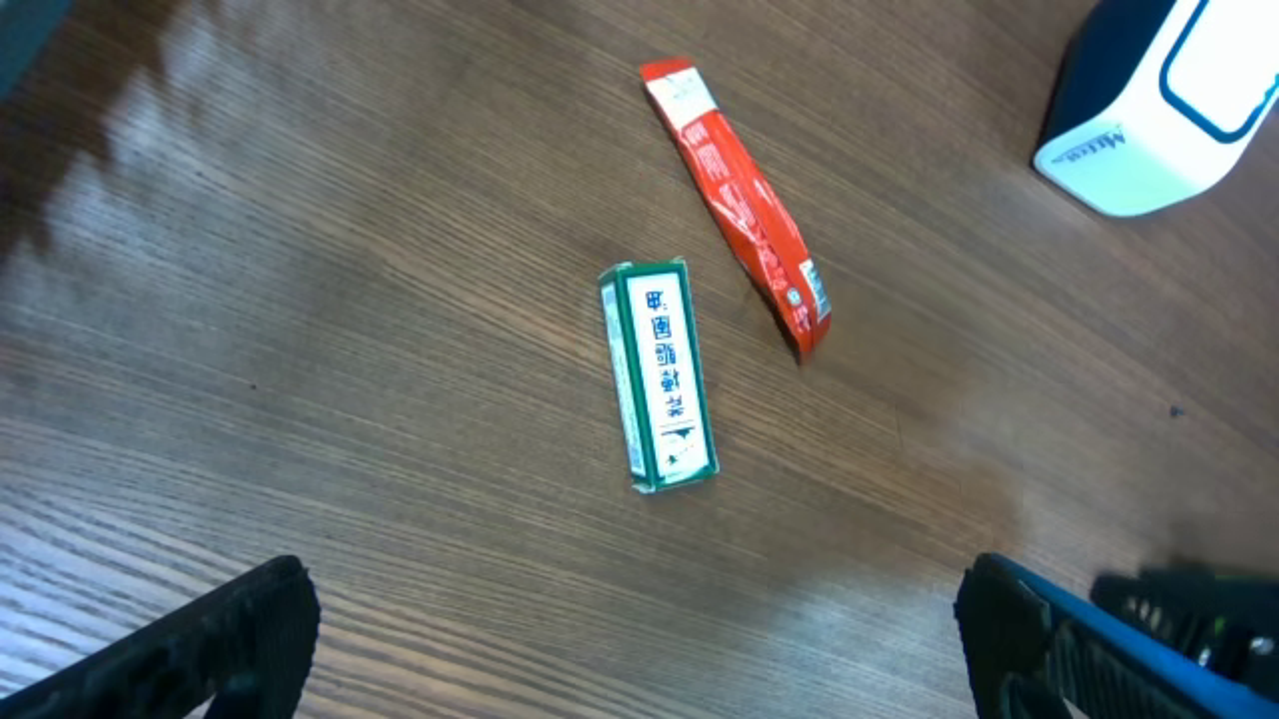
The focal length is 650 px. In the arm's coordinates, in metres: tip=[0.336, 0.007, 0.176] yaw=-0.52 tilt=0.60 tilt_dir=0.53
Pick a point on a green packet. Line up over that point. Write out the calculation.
Green packet: at (646, 298)
Where the gripper would land: (492, 463)
Gap right in the picture ≈ 0.058 m
Gap up in the picture ≈ 0.070 m
Picture right, in the arm's axes = (cos(yaw), sin(yaw)) = (cos(-0.52), sin(-0.52)) = (0.868, -0.497)
Picture up, in the arm's axes = (-sin(yaw), cos(yaw)) = (0.497, 0.868)
Move = gap right · picture right + gap up · picture up = 0.058 · (0.868, -0.497) + 0.070 · (0.497, 0.868) = (0.085, 0.032) m
Target = tip + move = (0.336, 0.007) + (0.085, 0.032) = (0.421, 0.039) m
Distance to move = √(0.085² + 0.032²) = 0.091 m
Lined up to begin with (within 0.02 m)? 0.091 ≥ 0.02, so no
